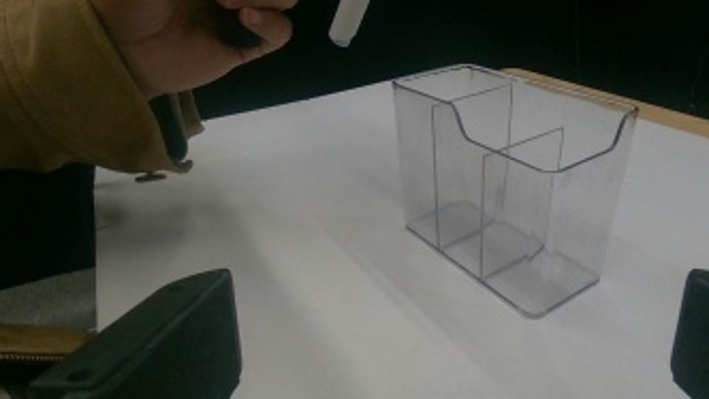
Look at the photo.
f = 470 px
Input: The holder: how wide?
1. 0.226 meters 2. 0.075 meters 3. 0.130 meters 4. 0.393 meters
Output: 3
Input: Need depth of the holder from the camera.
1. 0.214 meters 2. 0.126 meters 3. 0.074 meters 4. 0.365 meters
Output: 1
